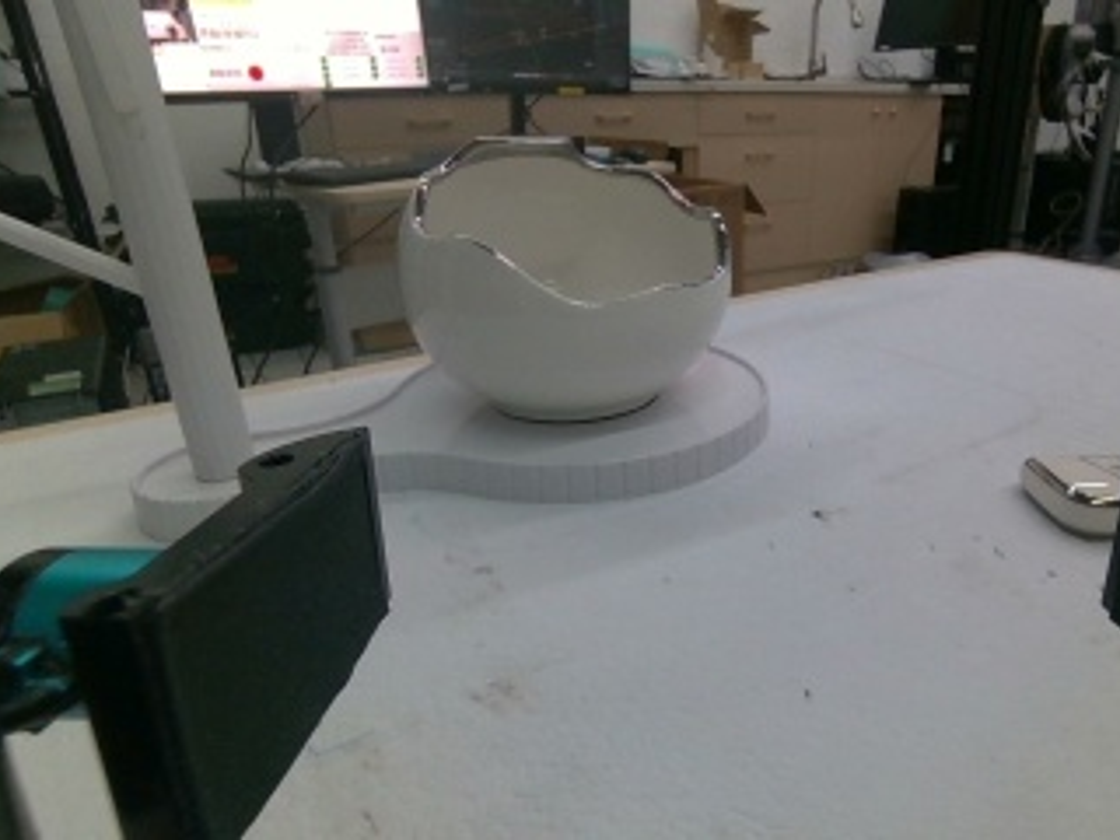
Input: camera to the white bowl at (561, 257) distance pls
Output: Around 356 mm.
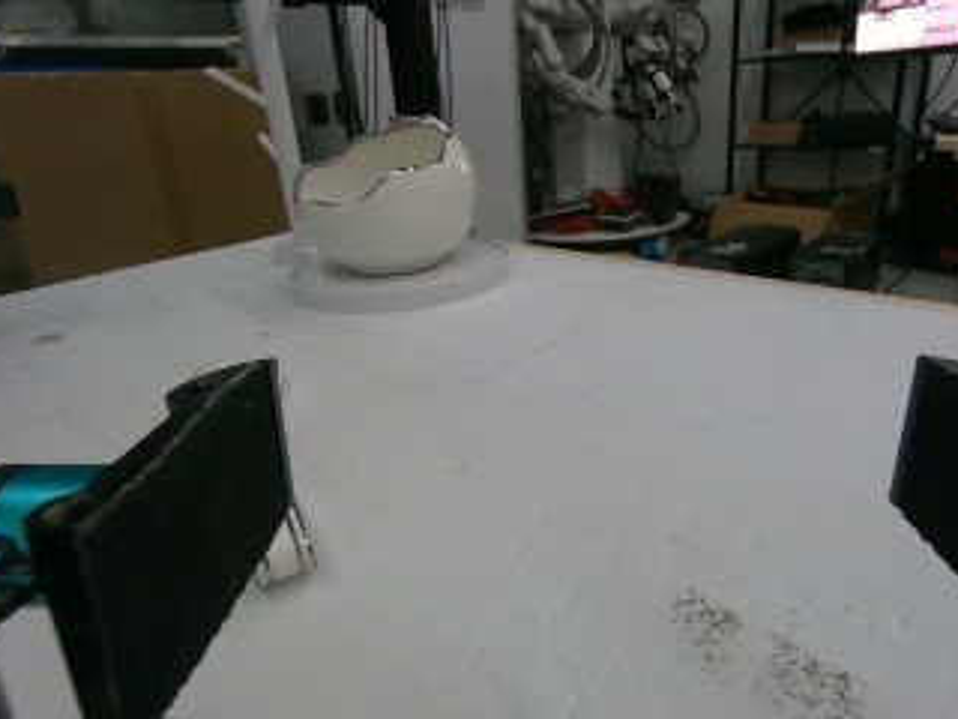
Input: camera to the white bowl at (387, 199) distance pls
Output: Around 421 mm.
